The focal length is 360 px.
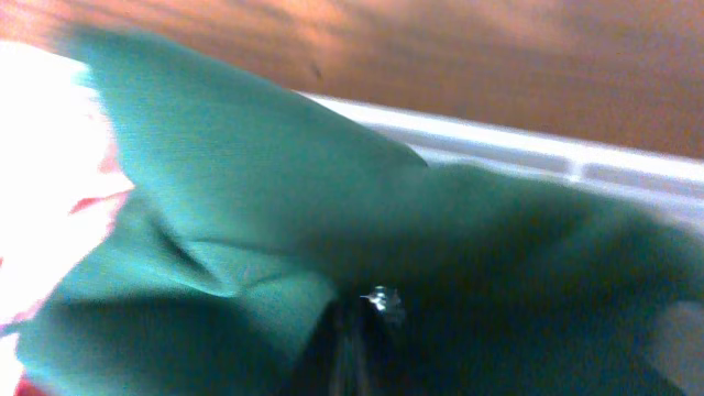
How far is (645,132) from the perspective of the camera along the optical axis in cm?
19.4

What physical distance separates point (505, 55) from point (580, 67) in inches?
1.62

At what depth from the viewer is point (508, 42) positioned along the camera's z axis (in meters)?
0.208

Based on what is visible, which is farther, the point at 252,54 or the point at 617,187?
the point at 252,54

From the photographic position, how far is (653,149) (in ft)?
0.633

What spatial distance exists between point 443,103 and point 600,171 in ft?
0.308

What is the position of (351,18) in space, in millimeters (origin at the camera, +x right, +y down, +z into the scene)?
(2, -113, 225)

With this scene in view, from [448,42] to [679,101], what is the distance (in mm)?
128

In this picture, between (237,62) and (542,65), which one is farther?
(237,62)

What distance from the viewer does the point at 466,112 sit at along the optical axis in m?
0.211

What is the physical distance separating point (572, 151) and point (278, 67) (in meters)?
0.184

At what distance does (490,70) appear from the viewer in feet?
0.688

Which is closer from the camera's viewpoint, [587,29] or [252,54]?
[587,29]

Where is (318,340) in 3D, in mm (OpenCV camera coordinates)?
(-6, 28, 69)

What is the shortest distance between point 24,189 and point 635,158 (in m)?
0.399

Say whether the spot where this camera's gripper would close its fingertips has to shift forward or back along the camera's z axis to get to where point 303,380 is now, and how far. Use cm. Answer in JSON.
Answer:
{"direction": "back", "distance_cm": 3.8}

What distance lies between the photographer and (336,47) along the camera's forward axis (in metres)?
0.226

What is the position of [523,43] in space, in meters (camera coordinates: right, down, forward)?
(0.102, -0.089, 0.207)

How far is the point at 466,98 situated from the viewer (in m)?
0.212

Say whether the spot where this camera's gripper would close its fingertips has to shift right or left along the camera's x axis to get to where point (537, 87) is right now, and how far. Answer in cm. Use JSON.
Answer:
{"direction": "right", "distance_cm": 10.9}

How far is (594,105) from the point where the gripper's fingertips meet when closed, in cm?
19.3

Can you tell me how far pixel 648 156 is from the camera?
0.193m

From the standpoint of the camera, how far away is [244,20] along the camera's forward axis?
0.777ft

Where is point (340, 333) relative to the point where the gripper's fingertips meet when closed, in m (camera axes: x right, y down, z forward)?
(-0.002, -0.006, -0.021)

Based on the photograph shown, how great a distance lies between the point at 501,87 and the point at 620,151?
0.242 feet
